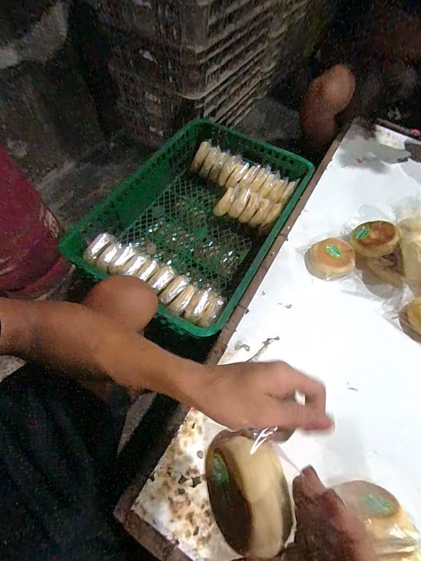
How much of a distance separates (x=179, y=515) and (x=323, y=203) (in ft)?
2.31

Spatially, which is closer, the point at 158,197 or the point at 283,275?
the point at 283,275

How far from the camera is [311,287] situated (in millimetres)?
555

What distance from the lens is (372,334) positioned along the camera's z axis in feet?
1.70

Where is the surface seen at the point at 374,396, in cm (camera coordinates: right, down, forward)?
(29.4, 20.7, 46.4)

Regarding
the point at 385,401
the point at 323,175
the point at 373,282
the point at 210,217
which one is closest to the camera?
the point at 385,401

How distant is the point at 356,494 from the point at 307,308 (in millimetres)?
299

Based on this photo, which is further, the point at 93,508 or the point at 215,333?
the point at 215,333

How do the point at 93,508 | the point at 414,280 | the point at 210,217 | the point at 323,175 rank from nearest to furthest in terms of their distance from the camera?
the point at 93,508
the point at 414,280
the point at 323,175
the point at 210,217

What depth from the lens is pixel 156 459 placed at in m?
0.41

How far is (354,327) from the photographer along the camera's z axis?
524 millimetres

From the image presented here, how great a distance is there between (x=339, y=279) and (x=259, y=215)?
30.0 centimetres

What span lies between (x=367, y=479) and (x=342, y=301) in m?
0.30

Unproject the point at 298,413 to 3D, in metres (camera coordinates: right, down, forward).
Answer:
(0.075, 0.112, 0.219)

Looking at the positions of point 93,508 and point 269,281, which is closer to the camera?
point 93,508

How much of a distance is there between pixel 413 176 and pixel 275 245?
19.16 inches

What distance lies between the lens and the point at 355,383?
1.549 feet

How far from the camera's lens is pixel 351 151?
784 millimetres

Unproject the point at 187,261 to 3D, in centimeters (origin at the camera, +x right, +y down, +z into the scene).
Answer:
(-6.9, -5.7, 76.2)

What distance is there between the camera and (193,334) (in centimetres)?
50.8

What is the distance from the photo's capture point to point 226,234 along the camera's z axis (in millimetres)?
794

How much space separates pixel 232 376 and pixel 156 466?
288mm

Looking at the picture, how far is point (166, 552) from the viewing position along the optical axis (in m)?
0.35
